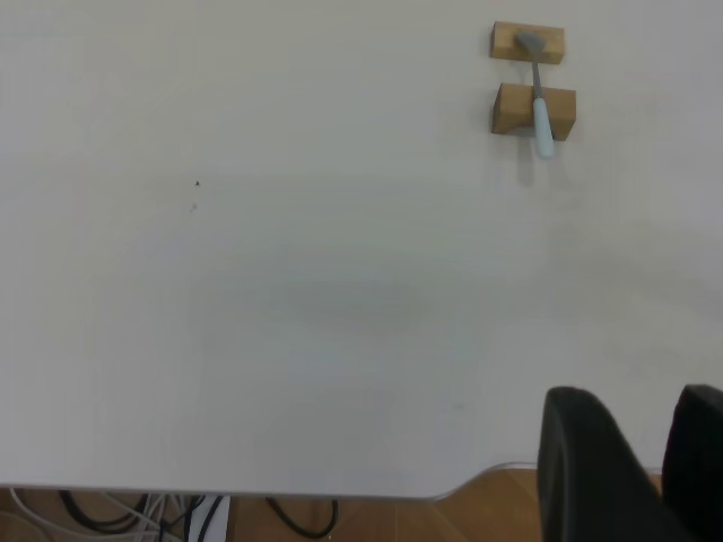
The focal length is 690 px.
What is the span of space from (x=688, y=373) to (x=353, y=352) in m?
0.240

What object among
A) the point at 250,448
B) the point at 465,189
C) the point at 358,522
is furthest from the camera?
the point at 358,522

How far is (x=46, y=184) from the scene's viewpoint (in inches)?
21.69

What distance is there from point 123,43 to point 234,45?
96mm

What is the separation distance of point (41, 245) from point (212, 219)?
0.422 feet

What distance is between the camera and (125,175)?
1.824 ft

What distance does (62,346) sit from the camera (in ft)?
1.630

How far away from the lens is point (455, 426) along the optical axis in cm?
47.9

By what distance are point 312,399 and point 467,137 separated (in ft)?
0.835

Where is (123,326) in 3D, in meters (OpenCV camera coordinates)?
(-0.178, 0.035, 0.504)

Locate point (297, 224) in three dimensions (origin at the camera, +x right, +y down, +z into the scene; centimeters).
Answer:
(-5.6, -4.3, 54.1)

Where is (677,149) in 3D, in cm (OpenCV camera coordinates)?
(25.4, -10.7, 57.7)

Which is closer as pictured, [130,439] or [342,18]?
[130,439]

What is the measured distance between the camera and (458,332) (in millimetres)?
508

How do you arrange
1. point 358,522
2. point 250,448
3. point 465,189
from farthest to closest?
1. point 358,522
2. point 465,189
3. point 250,448

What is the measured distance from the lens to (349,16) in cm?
63.0

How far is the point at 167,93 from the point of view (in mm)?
590

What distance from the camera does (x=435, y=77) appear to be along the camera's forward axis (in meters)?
0.603

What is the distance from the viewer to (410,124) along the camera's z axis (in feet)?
1.910

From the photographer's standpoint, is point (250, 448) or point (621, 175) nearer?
point (250, 448)

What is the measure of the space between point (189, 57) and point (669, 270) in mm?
434

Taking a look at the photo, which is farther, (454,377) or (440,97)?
(440,97)

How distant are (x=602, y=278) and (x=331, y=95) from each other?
0.885ft
